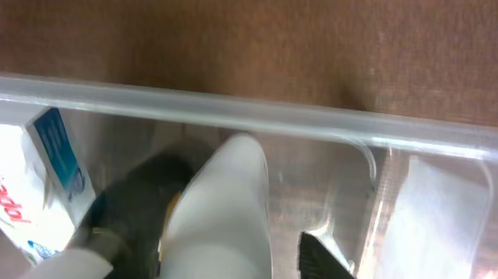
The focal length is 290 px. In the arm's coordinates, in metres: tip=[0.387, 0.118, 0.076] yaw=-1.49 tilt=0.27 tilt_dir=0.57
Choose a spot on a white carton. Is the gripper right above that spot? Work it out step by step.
White carton: pixel (5, 144)
Where the gripper would land: (235, 180)
Gap right in the image ≈ -0.082 m
Gap up in the image ≈ 0.033 m
Image right, in the arm's axes = (cos(yaw), sin(yaw)) = (cos(-1.49), sin(-1.49)) = (0.081, -0.997)
Image up, in the arm's axes = (-sin(yaw), cos(yaw)) = (0.997, 0.081)
Move = gap right · image right + gap up · image up = -0.082 · (0.081, -0.997) + 0.033 · (0.997, 0.081) = (0.026, 0.084) m
Target = tip + move = (0.387, 0.118) + (0.026, 0.084) = (0.413, 0.202) m
Length of the move = √(0.026² + 0.084²) = 0.088 m
Lined up (within 0.02 m)? 0.088 ≥ 0.02, so no
